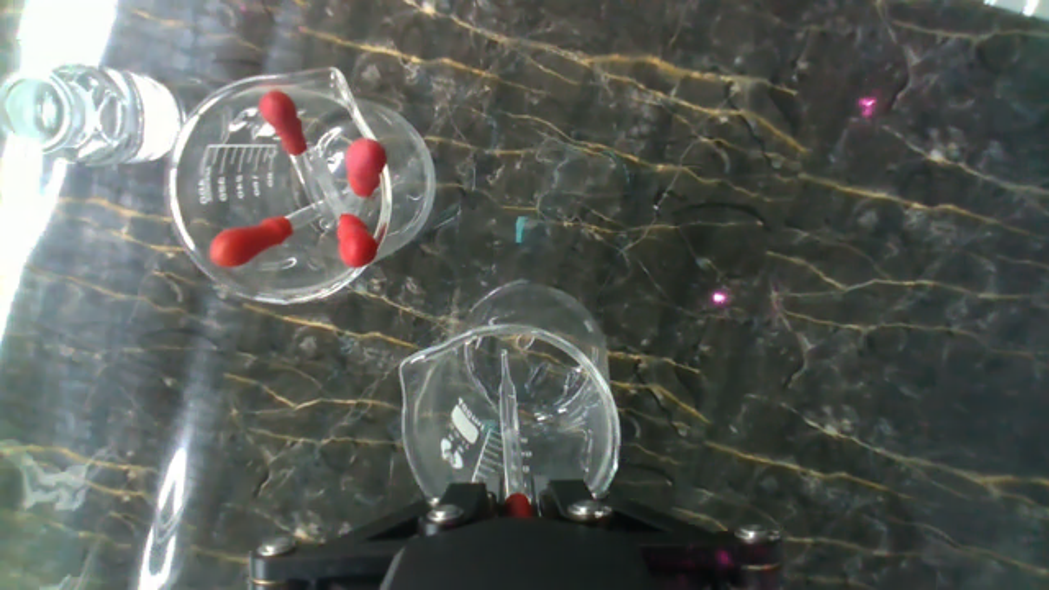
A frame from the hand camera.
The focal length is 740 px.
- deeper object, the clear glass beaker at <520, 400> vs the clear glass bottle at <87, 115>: the clear glass beaker
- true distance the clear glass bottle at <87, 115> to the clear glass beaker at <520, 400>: 0.240 metres
